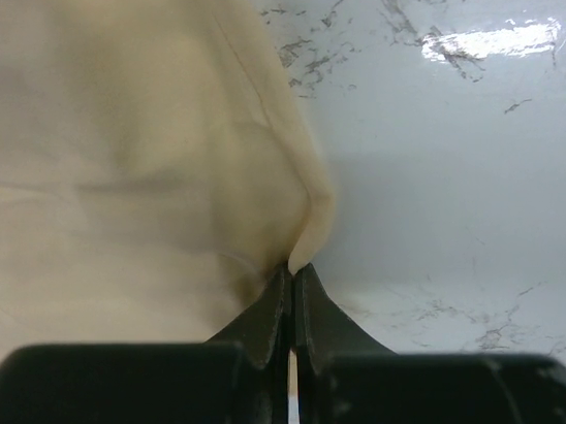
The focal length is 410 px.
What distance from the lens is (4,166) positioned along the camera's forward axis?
0.455 ft

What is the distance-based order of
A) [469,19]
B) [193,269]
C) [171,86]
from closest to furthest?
[469,19]
[171,86]
[193,269]

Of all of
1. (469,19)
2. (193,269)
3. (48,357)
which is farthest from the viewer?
(193,269)

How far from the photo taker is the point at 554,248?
0.13 meters

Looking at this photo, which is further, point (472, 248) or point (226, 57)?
point (472, 248)

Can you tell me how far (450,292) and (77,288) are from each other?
150 millimetres

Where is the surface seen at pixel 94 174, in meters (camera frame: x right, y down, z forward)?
(-0.062, -0.012, 0.135)

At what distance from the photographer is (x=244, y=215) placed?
13.7 cm

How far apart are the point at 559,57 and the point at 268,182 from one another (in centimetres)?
8.5

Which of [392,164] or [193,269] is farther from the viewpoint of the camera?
[193,269]

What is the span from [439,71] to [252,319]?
78mm

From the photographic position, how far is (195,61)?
0.11m

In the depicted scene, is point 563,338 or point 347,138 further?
point 563,338

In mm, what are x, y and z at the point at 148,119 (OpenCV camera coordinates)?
(-40, -27, 121)

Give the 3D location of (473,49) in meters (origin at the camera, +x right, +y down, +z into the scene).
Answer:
(0.047, -0.041, 0.099)

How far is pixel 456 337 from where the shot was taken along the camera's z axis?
6.26 inches

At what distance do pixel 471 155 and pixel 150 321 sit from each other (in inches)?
5.71

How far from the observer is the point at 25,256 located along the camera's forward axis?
0.539 ft

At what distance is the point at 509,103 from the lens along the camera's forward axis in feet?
0.34

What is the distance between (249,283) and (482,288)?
86 mm

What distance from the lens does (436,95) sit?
4.20 inches

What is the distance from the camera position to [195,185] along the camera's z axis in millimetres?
133

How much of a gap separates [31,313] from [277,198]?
0.439ft
